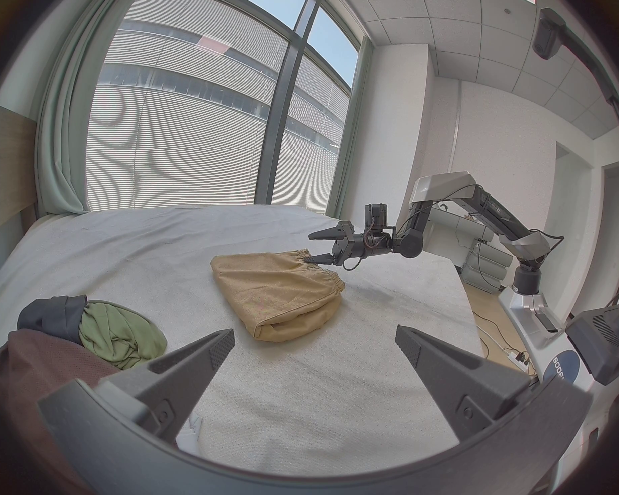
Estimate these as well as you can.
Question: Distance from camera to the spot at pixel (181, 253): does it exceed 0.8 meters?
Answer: no

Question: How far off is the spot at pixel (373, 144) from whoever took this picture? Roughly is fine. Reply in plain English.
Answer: 1.8 meters from the camera.

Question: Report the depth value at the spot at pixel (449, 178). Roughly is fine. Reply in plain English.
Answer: Roughly 0.3 meters from the viewpoint.

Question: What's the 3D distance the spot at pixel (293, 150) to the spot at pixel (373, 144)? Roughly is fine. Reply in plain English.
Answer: I'd say 1.0 meters.

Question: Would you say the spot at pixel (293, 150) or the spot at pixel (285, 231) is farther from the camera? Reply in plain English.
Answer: Farther: the spot at pixel (293, 150)

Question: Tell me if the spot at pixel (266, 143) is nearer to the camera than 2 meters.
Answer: yes

